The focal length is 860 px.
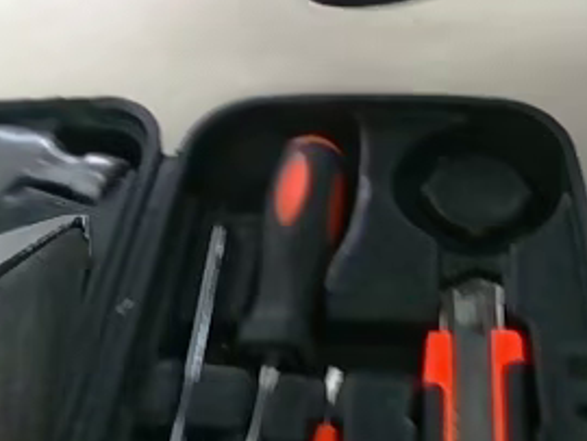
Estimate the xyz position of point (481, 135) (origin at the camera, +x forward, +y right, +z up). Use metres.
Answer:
(0.307, 0.068, 0.030)

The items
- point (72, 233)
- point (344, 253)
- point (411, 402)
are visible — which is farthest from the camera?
point (344, 253)

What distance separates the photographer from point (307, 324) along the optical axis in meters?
0.262

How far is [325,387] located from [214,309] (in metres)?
0.047

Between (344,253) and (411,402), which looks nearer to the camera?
(411,402)

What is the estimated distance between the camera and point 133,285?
273mm

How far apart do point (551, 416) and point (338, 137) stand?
0.432 feet

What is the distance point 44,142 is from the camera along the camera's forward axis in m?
0.332

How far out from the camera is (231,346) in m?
0.267

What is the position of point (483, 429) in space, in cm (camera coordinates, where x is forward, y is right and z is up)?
(23.5, 5.2, -5.7)

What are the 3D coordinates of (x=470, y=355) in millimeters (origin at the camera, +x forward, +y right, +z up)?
(250, 52, -40)

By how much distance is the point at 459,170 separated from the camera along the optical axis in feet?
0.989

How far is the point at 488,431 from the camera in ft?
0.768

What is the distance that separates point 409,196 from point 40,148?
5.61 inches

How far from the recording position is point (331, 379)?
0.253 meters

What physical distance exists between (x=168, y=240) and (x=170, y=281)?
16 millimetres

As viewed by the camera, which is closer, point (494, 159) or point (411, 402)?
point (411, 402)

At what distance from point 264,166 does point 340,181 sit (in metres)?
0.032

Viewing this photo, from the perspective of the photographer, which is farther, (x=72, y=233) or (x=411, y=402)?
(x=411, y=402)

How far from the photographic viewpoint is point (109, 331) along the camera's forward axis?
262 mm

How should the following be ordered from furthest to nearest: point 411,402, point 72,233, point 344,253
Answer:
1. point 344,253
2. point 411,402
3. point 72,233

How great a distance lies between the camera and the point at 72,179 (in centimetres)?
31.8
